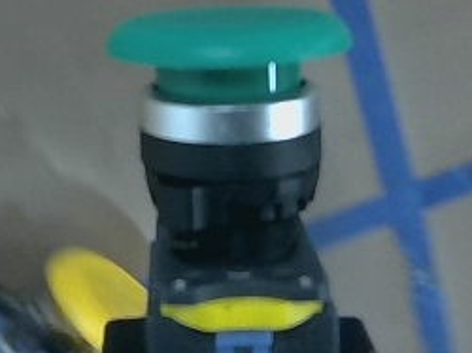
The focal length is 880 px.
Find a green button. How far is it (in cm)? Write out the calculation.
Location: (231, 40)
Edges: (123, 58), (342, 52)
Apparent span = sqrt((342 - 123)**2 + (58 - 52)**2) = 219 px
Real span ~ 3.4 cm
Distance from the camera = focal length * real span / apparent span = 880 * 3.4 / 219 = 13.7 cm
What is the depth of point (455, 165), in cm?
24.7
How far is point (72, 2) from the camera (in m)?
0.217
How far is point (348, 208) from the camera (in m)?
0.245
